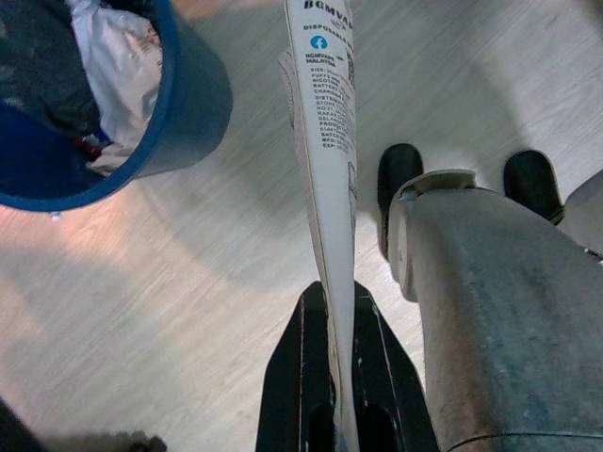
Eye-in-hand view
The Euclidean distance from point (48,40) to the printed wrapper at (324,141) measures 504 millimetres.
Behind point (146,56), at a greater camera distance, sits point (196,266), by 205 millimetres.
Point (524,383) and point (253,312) are 562 millimetres apart.
Between point (48,40) and the printed wrapper at (324,141), the one that lies farther from the camera is point (48,40).
In this image, the depth of point (441,135) is roughly 559 millimetres.
